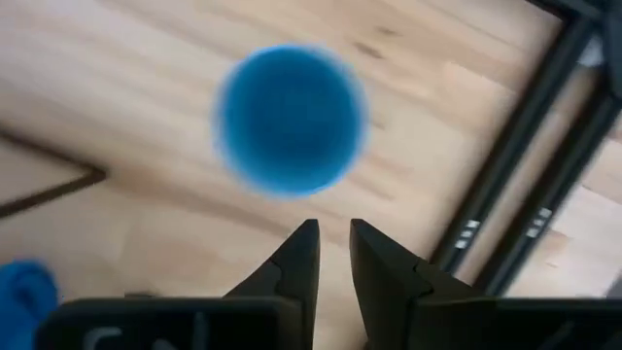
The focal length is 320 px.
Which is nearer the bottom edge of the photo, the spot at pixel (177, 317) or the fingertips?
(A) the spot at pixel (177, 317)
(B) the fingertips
A
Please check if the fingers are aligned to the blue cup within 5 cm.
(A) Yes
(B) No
A
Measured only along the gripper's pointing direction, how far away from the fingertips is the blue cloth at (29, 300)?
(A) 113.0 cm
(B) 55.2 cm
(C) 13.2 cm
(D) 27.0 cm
C
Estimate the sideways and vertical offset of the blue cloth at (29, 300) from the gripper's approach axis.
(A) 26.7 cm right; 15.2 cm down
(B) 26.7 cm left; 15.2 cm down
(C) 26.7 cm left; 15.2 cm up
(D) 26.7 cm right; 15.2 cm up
B
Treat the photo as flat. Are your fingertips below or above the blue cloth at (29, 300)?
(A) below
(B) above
B
